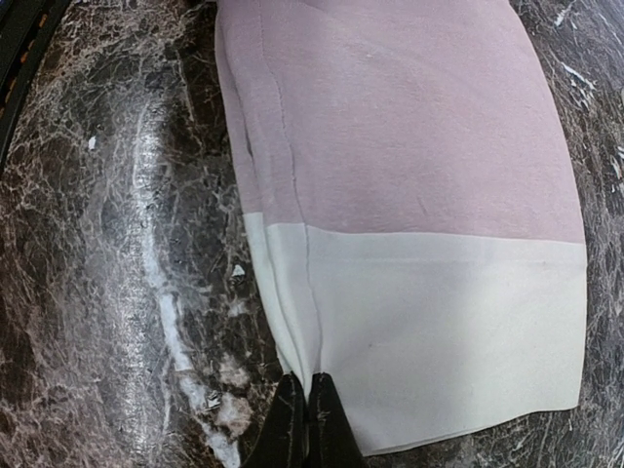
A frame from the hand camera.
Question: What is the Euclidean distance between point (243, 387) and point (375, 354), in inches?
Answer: 1.7

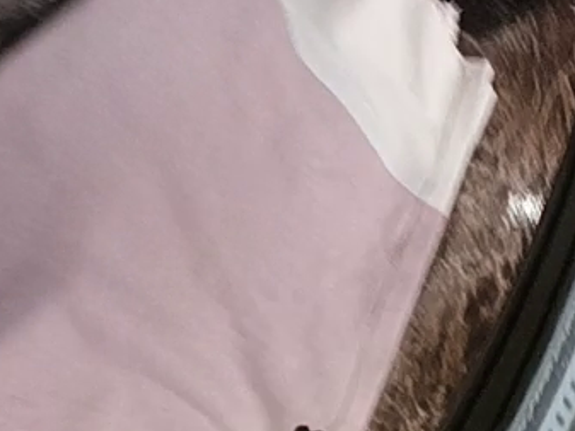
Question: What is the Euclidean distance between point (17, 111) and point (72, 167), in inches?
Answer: 0.9

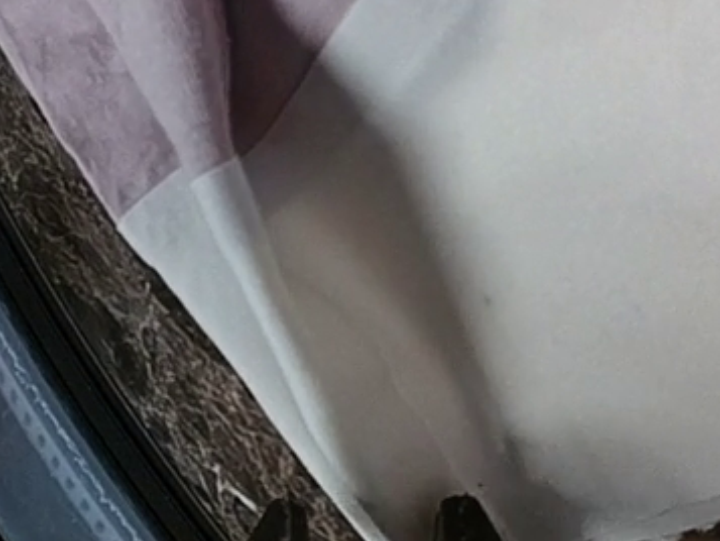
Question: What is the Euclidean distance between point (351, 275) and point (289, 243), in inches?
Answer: 0.4

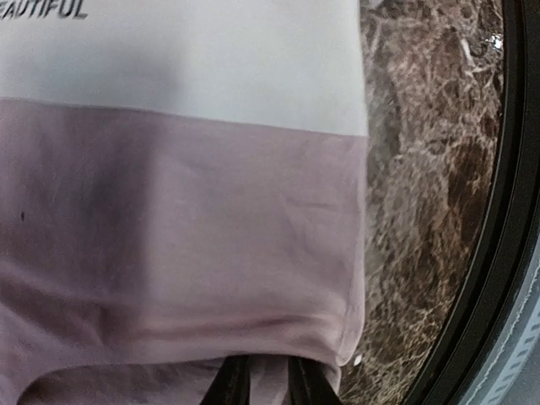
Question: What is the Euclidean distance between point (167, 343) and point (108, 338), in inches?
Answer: 0.9

